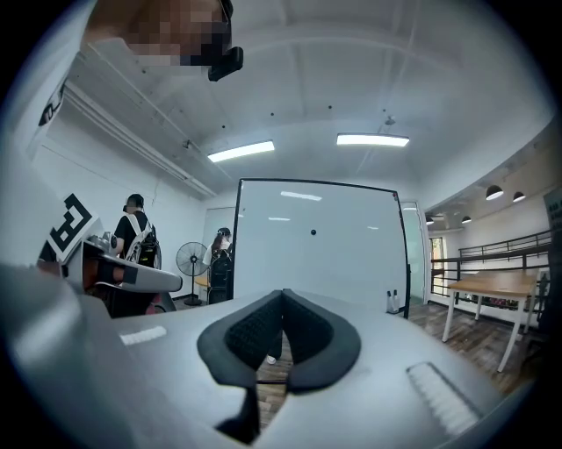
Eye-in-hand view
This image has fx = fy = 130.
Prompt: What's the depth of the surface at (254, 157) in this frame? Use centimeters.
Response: 284.2 centimeters

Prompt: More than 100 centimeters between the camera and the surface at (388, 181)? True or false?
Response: true

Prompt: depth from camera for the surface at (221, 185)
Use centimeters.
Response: 339.3 centimeters

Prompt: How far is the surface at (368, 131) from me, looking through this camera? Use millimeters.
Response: 1983 millimeters

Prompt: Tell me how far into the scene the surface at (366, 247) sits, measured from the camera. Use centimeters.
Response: 72.4 centimeters

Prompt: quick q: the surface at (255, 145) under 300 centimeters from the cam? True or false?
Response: true

